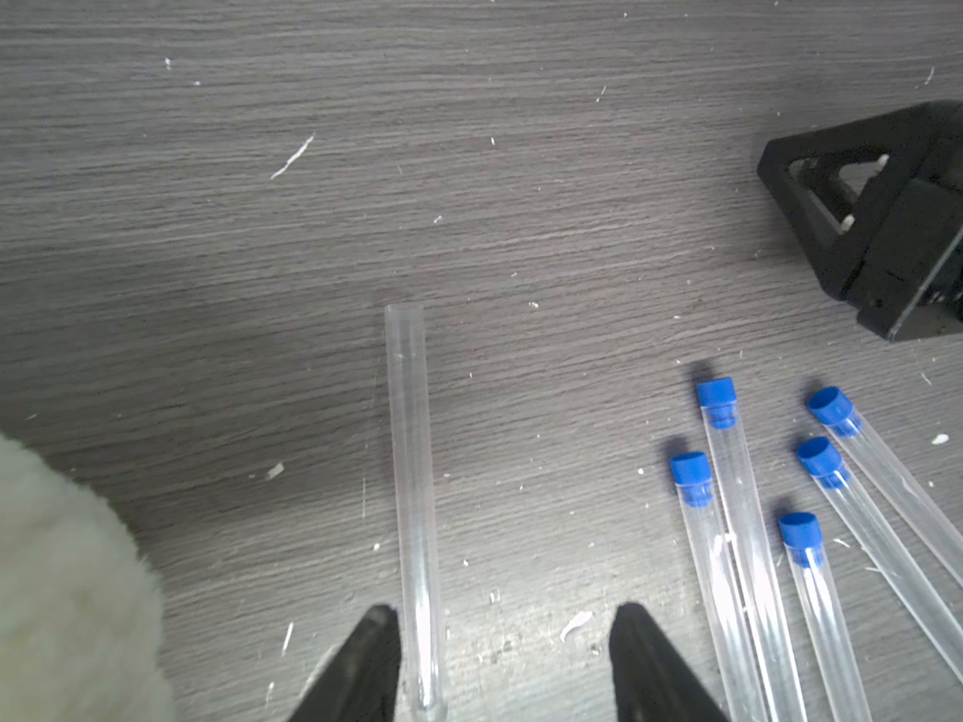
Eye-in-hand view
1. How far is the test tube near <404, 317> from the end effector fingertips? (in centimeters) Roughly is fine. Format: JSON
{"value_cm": 12}
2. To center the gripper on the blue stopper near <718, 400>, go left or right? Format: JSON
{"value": "right"}
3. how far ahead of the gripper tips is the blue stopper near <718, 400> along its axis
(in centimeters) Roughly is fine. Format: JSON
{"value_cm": 11}
